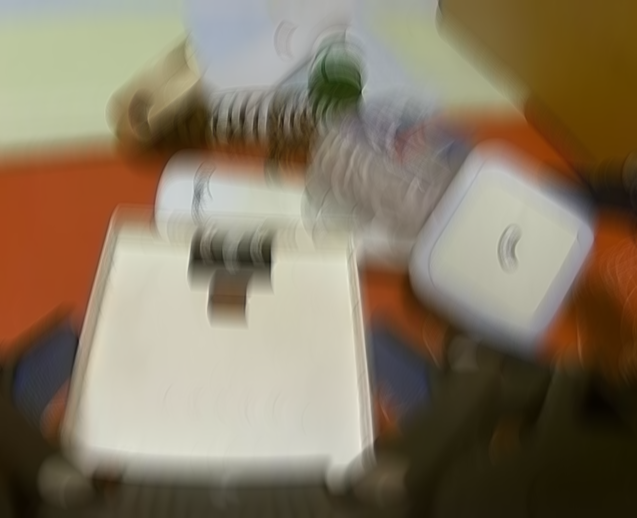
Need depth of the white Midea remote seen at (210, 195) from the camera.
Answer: 21.9 cm
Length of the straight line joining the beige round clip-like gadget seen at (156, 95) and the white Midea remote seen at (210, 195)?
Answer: 5.1 cm
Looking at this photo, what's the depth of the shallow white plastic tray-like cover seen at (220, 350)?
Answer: 15.5 cm
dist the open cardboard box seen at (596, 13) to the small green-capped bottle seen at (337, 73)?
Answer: 17.7 cm
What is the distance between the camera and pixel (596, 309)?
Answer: 25.0 cm
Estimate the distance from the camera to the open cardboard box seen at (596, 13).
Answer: 28.1 cm
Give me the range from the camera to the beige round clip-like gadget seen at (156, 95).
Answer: 21.8 cm
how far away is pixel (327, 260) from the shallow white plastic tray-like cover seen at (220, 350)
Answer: 4.7 cm
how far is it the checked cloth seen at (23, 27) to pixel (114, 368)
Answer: 26.1 cm
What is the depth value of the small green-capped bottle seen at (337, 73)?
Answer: 28.1 cm
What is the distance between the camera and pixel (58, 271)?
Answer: 19.1 cm
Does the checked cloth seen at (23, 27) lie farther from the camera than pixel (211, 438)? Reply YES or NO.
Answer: YES
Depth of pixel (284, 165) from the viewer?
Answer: 26.0 cm
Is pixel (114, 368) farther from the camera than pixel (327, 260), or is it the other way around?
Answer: Pixel (327, 260)
